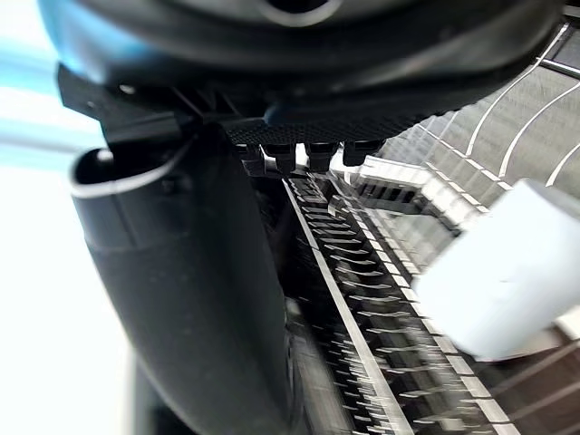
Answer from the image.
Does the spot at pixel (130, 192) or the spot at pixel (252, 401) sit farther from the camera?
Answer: The spot at pixel (252, 401).
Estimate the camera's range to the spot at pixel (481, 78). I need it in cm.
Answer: Roughly 5 cm.
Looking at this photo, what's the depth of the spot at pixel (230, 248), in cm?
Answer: Roughly 5 cm.
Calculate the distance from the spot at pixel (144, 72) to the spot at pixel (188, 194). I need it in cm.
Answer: Roughly 2 cm.
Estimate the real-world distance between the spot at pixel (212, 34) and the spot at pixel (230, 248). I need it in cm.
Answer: Roughly 4 cm.
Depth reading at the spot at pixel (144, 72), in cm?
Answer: Roughly 5 cm.
